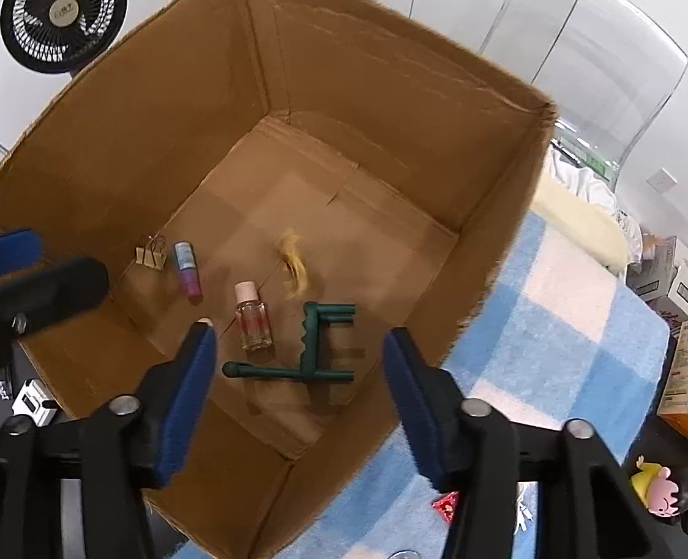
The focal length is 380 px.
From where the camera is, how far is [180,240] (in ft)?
1.207

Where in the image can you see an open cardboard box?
[498, 193]

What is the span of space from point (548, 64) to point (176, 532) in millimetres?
1262

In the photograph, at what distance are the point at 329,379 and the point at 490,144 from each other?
0.698 feet

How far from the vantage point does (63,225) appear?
24.4 centimetres

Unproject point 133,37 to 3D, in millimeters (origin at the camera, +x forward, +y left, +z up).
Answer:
(195, 146, 170)

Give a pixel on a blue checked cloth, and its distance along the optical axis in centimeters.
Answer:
(559, 315), 37.6 centimeters

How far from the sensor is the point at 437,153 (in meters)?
0.305

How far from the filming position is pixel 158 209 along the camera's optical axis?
34.7 cm

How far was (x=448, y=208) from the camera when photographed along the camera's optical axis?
1.175 ft

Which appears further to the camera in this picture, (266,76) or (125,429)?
(266,76)

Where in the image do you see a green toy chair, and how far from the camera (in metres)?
(311, 346), 0.281 metres

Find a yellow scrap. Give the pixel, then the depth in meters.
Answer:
(294, 263), 0.363 meters

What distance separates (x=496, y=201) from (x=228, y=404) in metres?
0.284

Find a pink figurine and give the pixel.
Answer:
(660, 487)

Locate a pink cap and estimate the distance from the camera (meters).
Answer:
(246,292), 0.335 meters

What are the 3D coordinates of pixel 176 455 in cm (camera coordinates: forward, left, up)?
(7.4, 3.7, -4.2)

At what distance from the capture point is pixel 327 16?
236 mm

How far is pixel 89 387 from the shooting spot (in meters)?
0.165

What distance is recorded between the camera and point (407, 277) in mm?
366

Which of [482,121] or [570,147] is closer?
[482,121]

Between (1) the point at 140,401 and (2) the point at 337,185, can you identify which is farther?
(2) the point at 337,185

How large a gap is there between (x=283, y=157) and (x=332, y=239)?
0.111 meters
